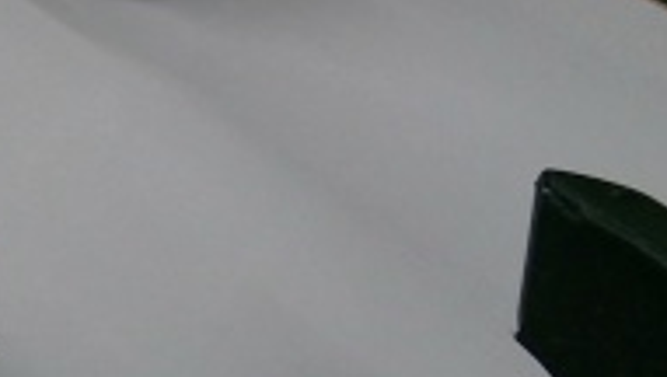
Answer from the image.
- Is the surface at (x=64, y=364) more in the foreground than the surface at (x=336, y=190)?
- Yes.
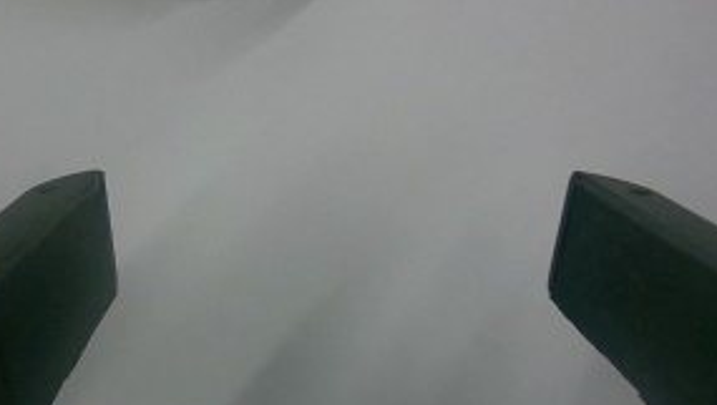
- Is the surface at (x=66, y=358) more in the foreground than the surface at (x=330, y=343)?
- Yes.
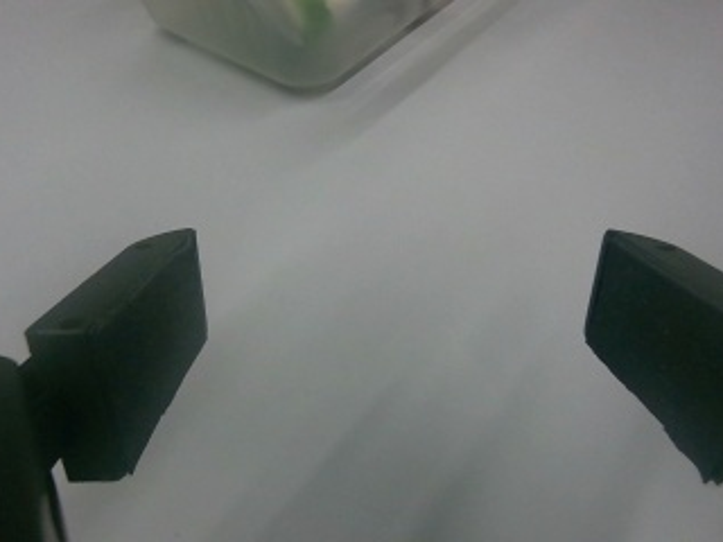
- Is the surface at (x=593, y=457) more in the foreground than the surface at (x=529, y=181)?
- Yes.
